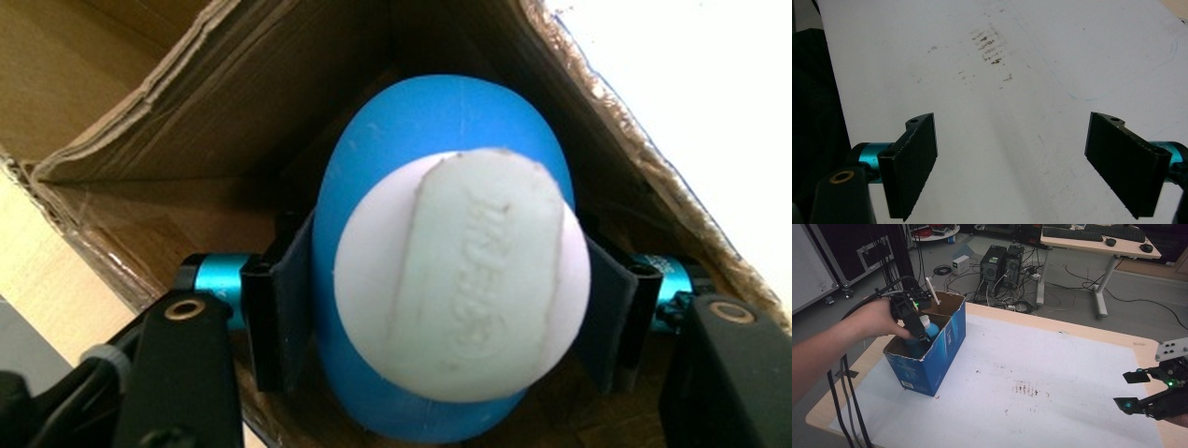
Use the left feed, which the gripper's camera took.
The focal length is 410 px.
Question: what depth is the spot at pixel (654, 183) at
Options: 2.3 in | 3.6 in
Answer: 3.6 in

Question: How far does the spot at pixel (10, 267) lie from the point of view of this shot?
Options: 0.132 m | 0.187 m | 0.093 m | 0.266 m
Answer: 0.266 m

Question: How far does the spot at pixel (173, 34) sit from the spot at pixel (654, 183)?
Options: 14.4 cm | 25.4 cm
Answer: 25.4 cm

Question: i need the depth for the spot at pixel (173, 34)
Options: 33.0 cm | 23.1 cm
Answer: 23.1 cm

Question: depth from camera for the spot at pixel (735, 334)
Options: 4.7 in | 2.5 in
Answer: 2.5 in

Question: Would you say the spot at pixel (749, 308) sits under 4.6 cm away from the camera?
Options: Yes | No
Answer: No

